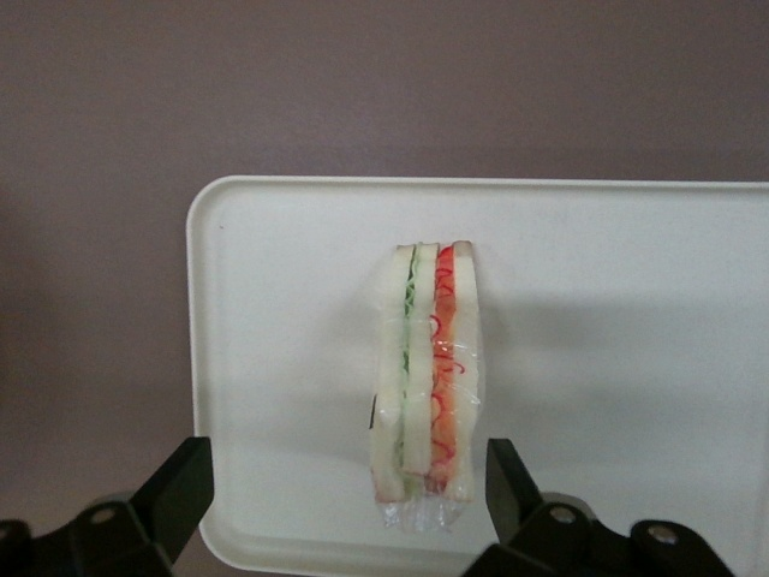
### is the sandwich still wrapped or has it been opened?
still wrapped

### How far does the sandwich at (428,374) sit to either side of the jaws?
Looks like 3.3 centimeters to the right.

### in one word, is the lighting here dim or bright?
dim

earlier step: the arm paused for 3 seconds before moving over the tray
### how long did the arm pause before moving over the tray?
3 seconds

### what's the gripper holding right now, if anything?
nothing

